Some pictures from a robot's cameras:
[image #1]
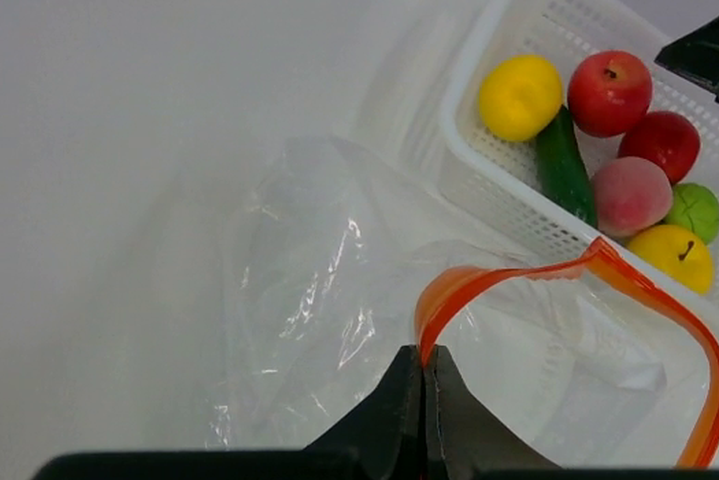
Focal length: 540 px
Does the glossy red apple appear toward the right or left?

right

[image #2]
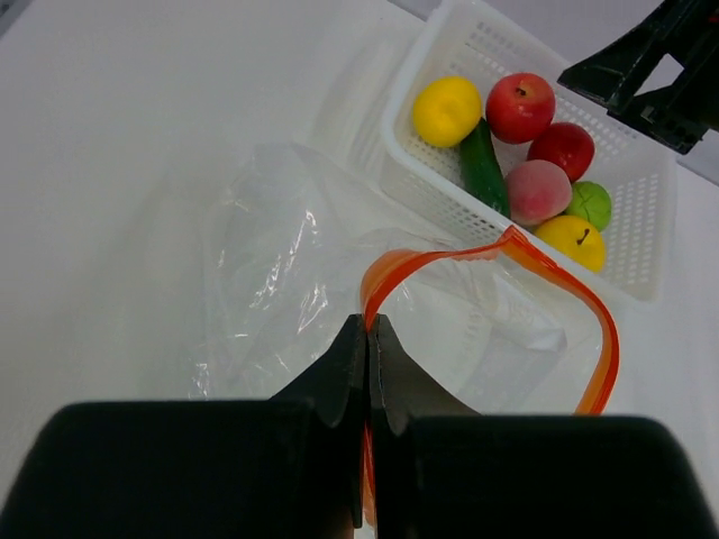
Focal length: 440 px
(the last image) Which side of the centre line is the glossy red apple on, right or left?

right

